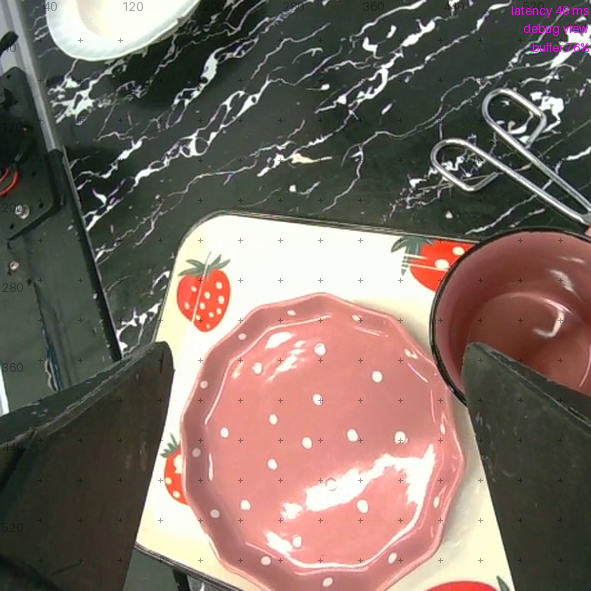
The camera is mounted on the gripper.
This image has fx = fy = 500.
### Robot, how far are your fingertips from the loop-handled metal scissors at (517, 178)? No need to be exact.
0.25m

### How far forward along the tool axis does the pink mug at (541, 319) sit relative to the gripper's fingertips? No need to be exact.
0.10m

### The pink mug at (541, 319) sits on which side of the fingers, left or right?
right

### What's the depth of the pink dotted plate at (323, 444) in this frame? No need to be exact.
0.34m

